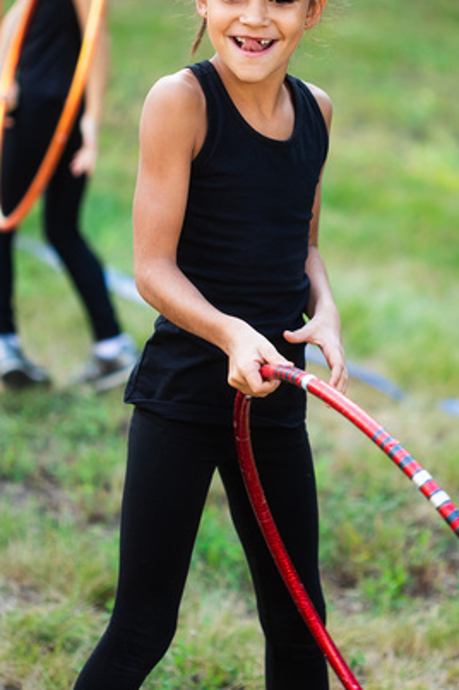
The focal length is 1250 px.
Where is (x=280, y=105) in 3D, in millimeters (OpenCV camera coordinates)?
(92, -439, 2270)

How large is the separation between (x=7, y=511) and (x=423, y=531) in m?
1.23

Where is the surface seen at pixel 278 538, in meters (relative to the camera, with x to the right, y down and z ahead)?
(0.09, 0.34, 2.22)

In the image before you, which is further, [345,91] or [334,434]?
[345,91]

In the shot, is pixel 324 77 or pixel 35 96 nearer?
pixel 35 96

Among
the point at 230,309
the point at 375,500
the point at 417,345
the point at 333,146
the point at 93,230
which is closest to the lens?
the point at 230,309

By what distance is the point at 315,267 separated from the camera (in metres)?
2.44

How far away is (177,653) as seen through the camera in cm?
308

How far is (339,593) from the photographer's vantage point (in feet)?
11.5

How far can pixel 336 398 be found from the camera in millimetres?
1987

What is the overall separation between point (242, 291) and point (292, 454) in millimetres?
313

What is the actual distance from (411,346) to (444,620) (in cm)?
194

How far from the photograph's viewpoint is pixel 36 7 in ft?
14.3

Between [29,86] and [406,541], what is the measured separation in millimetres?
2005

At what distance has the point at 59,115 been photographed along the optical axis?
433 cm

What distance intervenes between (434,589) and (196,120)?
1.88 m

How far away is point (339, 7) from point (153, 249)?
26.4 inches

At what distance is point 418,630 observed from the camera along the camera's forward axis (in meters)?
3.24

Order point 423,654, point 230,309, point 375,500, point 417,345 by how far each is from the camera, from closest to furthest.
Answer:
1. point 230,309
2. point 423,654
3. point 375,500
4. point 417,345

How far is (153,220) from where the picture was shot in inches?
84.4

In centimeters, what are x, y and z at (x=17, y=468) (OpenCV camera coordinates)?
(-66, 39, 397)

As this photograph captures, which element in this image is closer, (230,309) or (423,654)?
(230,309)

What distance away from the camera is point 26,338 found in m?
4.95
